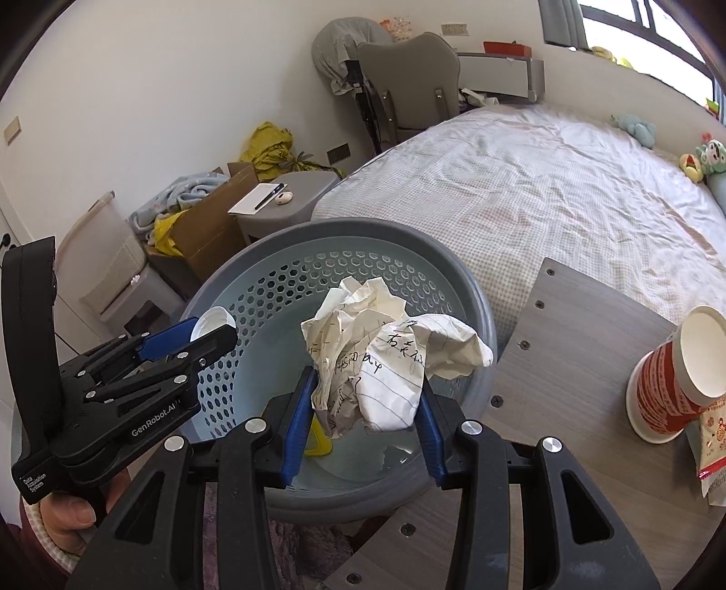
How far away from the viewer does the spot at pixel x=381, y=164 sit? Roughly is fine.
about 0.64 meters
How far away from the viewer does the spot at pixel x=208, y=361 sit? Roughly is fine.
about 0.15 meters
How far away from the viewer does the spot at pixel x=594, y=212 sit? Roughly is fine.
about 0.38 meters
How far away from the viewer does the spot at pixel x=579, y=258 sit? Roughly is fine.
about 0.33 meters
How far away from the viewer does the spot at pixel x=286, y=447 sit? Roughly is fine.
about 0.07 meters
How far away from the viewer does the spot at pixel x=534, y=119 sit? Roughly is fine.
about 0.77 meters
